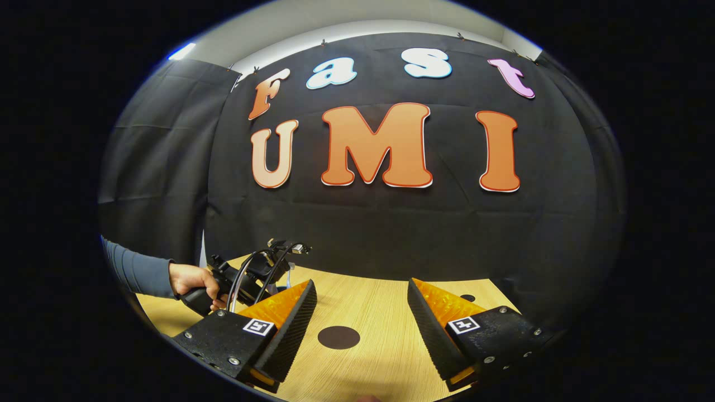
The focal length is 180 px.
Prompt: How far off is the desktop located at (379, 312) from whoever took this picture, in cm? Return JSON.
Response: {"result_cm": 40.4}

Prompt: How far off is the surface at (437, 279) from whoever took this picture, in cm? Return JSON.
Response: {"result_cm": 53.9}

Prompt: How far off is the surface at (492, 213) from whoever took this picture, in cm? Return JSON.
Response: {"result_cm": 44.0}

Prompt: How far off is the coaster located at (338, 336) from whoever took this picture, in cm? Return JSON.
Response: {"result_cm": 29.6}

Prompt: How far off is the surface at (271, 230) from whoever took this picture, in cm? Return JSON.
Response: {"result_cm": 72.1}

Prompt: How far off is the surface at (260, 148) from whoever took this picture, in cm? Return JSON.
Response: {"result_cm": 68.9}

